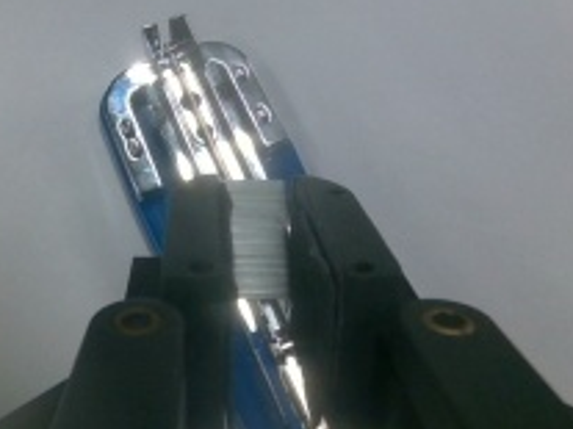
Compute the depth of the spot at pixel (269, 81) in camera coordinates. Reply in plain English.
The spot at pixel (269, 81) is at a depth of 0.223 m.
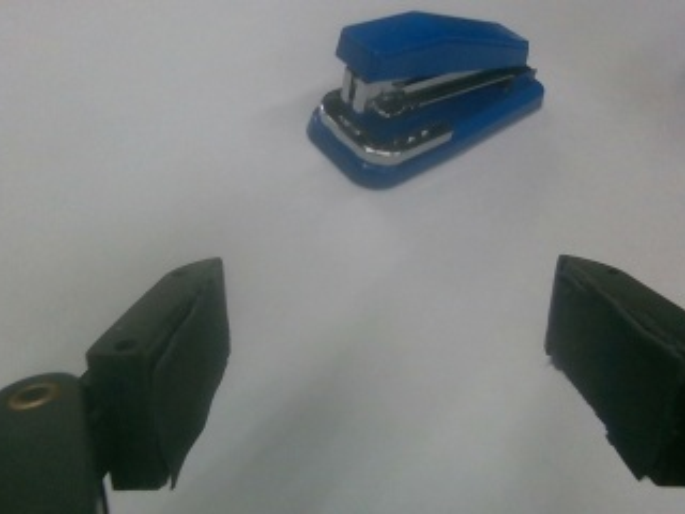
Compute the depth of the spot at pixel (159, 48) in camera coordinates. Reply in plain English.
The spot at pixel (159, 48) is at a depth of 0.261 m.
